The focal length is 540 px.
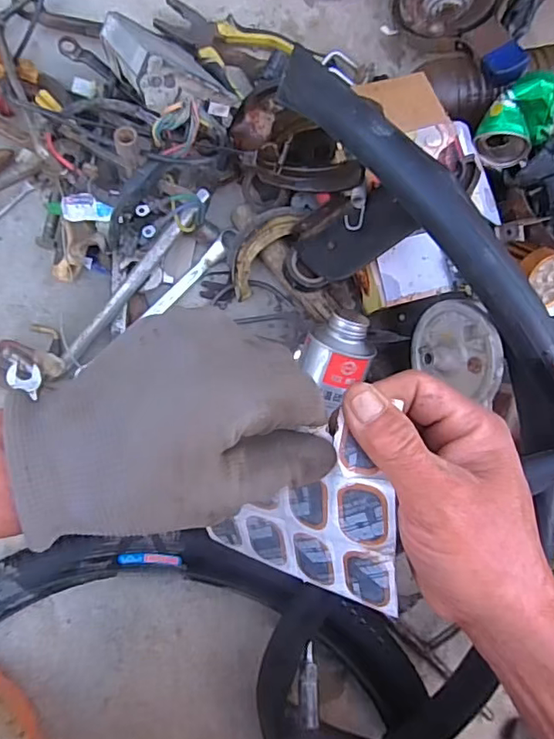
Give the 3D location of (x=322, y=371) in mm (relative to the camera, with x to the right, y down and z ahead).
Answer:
(40, 0, 489)

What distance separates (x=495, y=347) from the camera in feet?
1.440

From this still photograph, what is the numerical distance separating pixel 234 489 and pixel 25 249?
0.438m

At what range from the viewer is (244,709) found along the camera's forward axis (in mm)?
559

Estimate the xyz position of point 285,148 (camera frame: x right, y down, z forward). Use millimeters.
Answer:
(7, -207, 492)

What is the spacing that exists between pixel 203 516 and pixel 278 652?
34.3 centimetres

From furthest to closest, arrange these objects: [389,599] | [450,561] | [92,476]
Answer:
[389,599] > [450,561] > [92,476]

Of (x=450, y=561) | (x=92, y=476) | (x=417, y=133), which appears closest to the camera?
(x=92, y=476)

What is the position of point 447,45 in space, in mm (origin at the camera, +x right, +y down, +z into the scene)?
(175, -333, 533)

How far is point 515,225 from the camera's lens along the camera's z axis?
1.638 ft

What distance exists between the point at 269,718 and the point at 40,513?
414 mm

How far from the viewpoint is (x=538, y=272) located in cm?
46.7

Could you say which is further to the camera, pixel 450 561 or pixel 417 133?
pixel 417 133

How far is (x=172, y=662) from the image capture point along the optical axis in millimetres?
553

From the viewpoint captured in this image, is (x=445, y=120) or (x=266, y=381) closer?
(x=266, y=381)

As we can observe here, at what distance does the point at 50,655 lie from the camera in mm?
547

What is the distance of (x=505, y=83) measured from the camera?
51.5 cm

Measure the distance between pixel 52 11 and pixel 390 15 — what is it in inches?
14.20

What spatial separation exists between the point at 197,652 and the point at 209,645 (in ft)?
0.041

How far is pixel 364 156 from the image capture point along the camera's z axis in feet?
1.262

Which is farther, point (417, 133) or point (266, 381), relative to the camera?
point (417, 133)

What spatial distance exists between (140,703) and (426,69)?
685mm

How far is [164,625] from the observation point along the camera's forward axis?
554 millimetres
